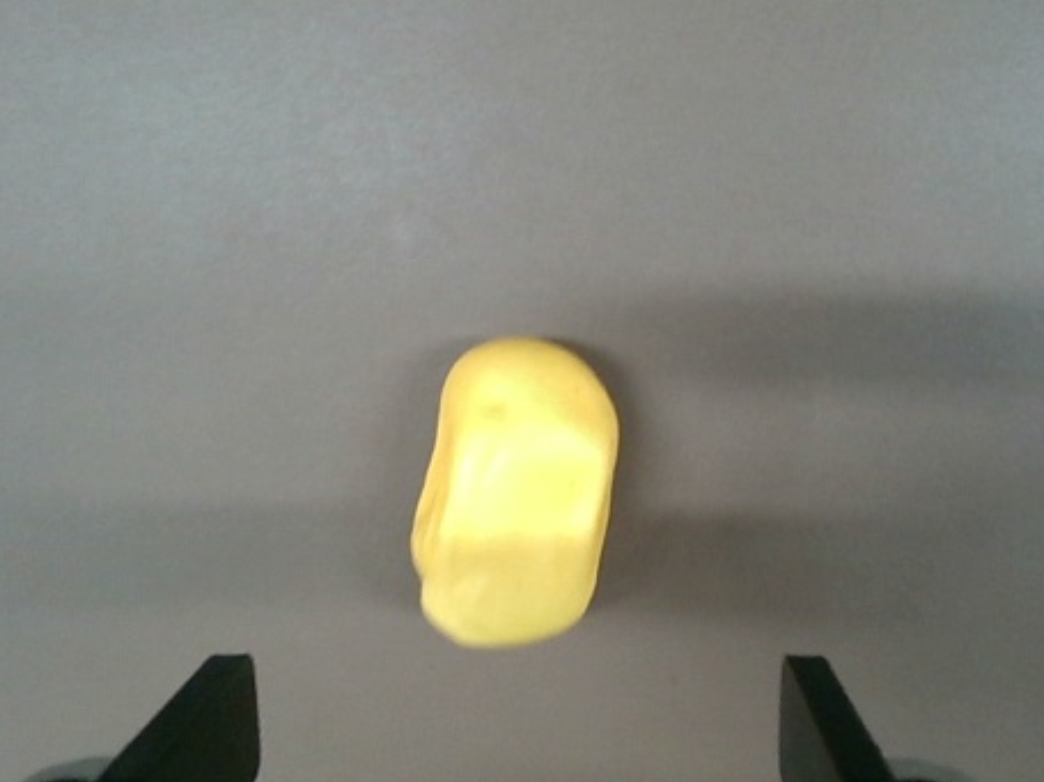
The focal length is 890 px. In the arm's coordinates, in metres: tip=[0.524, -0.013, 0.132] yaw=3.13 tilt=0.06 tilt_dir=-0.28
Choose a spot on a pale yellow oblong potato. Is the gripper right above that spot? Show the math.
Pale yellow oblong potato: pixel (515, 496)
Spot straight below the gripper: (559, 566)
Offset right in the picture ≈ -0.012 m
Offset up in the picture ≈ 0.022 m
Picture right, in the arm's axes = (cos(yaw), sin(yaw)) = (cos(3.13), sin(3.13)) = (-1.000, 0.012)
Picture up, in the arm's axes = (-sin(yaw), cos(yaw)) = (-0.012, -1.000)
Move = offset right × picture right + offset up × picture up = -0.012 × (-1.000, 0.012) + 0.022 × (-0.012, -1.000) = (0.012, -0.022) m
Goal = tip + move = (0.524, -0.013) + (0.012, -0.022) = (0.536, -0.035) m
Distance to move = √(0.012² + (-0.022)²) = 0.025 m
Lined up (within 0.02 m)? 0.025 ≥ 0.02, so no
